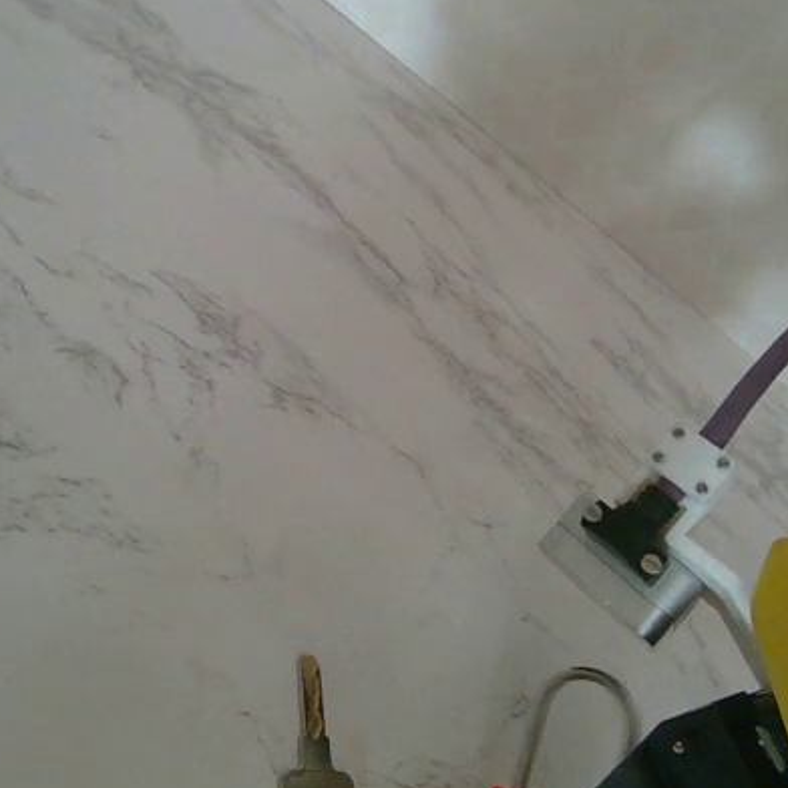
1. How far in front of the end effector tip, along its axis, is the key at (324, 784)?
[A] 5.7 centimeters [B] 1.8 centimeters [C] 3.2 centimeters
A
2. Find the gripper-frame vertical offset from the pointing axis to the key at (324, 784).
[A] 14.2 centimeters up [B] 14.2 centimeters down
B
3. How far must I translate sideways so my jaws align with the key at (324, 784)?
0.9 centimeters to the left.
